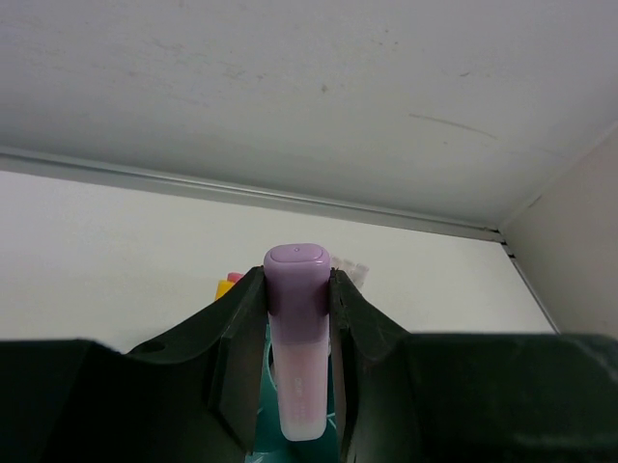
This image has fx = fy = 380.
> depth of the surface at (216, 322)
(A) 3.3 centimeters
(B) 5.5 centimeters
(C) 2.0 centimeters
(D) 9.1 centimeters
D
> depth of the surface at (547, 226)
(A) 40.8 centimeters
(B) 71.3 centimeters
B
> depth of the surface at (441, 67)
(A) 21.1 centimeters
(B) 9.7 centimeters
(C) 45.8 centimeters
C
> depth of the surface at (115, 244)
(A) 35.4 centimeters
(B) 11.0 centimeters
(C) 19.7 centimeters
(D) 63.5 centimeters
A
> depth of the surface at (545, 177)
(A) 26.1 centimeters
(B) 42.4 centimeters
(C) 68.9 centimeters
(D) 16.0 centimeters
C
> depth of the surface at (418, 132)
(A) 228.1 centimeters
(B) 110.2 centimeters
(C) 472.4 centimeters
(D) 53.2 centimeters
D
